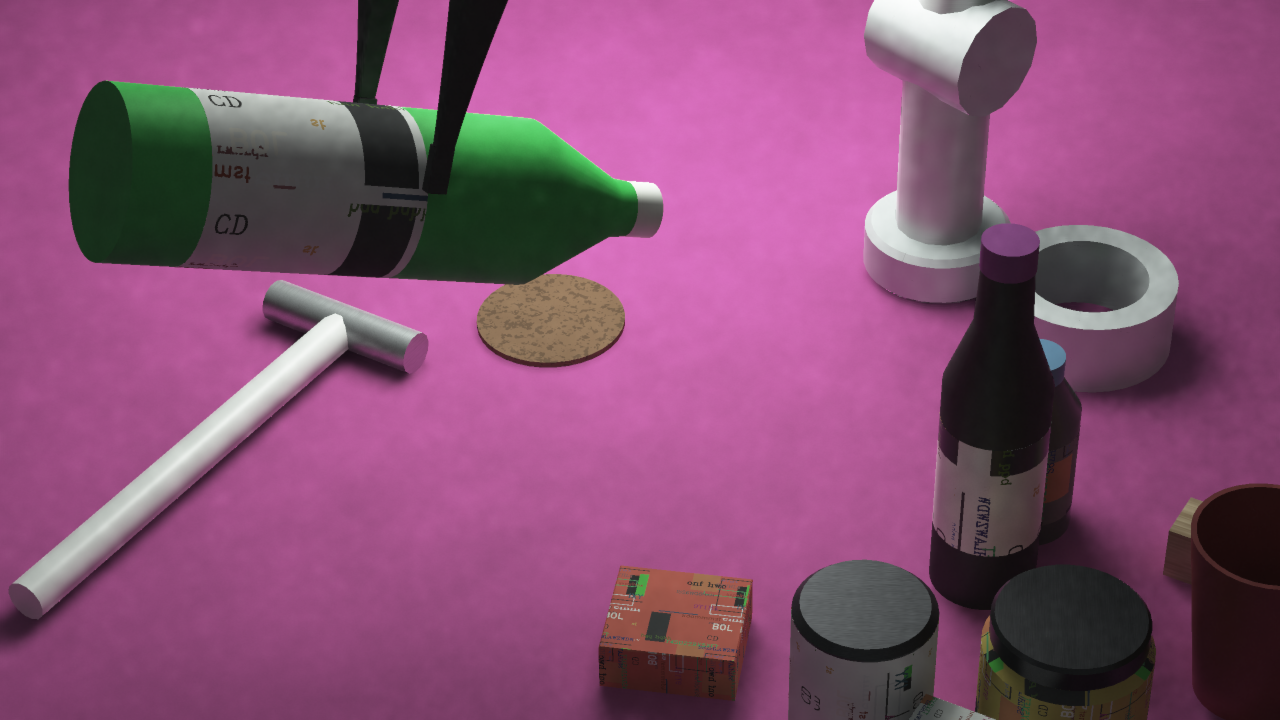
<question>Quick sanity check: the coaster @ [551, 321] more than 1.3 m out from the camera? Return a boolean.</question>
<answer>True</answer>
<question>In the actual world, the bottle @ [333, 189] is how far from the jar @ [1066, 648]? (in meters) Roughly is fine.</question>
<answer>0.4 m</answer>
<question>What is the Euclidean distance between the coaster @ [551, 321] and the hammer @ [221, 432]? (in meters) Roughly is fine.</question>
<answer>0.2 m</answer>
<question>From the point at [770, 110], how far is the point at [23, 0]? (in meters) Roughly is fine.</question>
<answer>0.6 m</answer>
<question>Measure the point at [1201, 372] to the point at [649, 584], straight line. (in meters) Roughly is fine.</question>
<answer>0.4 m</answer>
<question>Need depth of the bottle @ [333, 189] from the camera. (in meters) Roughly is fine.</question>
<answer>1.3 m</answer>
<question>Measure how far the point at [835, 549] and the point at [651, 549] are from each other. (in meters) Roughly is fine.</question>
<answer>0.1 m</answer>
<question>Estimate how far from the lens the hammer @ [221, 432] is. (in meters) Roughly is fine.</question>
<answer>1.6 m</answer>
